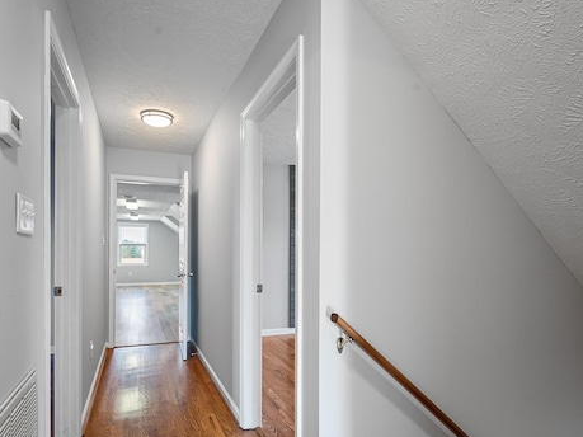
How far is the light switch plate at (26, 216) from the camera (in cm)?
112.9
